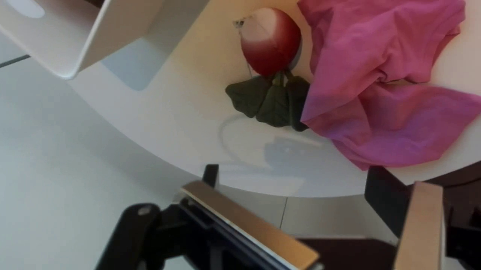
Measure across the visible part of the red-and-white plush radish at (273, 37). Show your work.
Actual size: about 8.4 cm
Edges: (242, 50), (299, 28)
Size in the image = sqrt((299 - 242)^2 + (50 - 28)^2) = 61 px
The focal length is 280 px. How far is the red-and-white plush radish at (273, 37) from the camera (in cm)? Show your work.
Depth = focal length * actual size / size in the image = 280 * 8.4 / 61 = 38.6 cm
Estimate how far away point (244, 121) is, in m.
0.480
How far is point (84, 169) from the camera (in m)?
0.658
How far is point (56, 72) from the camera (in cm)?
31.4
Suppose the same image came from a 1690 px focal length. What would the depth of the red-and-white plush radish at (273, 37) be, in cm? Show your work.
Depth = focal length * actual size / size in the image = 1690 * 8.4 / 61 = 232.7 cm
